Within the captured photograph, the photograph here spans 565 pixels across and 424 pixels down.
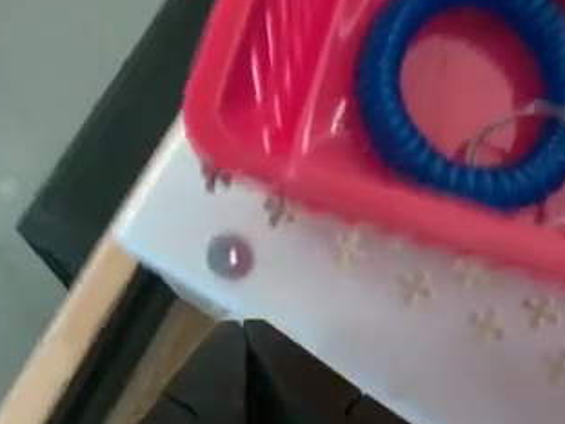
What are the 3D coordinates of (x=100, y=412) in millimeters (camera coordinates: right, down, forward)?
(-76, 84, 235)

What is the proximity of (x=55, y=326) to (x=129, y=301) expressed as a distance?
35mm

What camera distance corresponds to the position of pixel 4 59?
1148 mm

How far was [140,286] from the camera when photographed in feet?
0.78

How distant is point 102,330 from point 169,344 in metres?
0.03

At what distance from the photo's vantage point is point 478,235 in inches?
4.83

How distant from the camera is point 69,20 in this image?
1175 mm

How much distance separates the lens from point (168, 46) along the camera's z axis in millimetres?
639

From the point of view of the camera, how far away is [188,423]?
0.07m

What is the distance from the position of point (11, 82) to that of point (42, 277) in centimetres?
40.8

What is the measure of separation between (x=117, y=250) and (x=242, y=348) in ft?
0.55

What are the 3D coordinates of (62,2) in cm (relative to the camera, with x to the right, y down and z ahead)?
(-45.7, -43.5, 118.5)

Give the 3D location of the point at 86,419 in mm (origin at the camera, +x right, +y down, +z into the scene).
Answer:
(-81, 86, 232)

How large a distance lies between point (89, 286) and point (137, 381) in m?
0.04

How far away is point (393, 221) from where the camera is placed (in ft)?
0.40

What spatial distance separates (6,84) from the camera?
1.14 m

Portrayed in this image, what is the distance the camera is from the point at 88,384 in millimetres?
231
